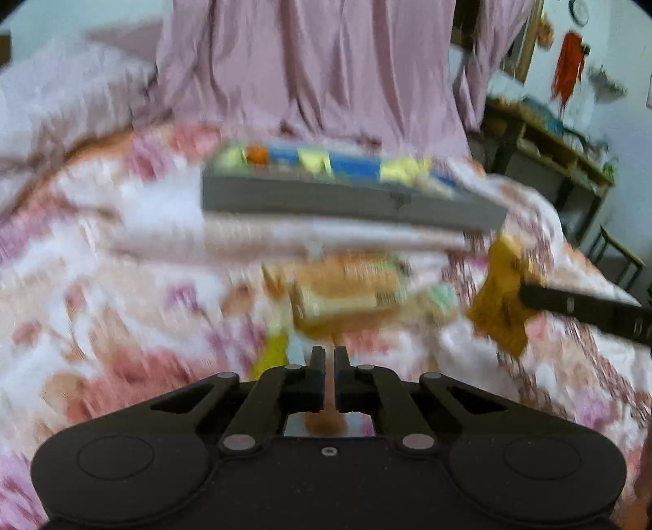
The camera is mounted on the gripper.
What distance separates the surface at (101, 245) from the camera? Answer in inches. Close to 10.0 in.
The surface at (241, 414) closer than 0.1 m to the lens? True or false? true
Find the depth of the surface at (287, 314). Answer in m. Somewhere near 0.247 m.
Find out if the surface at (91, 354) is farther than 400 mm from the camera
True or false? false
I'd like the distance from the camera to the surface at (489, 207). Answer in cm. Its depth is about 31.6 cm.
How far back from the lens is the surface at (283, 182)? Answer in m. Roughly 0.251 m from the viewpoint.
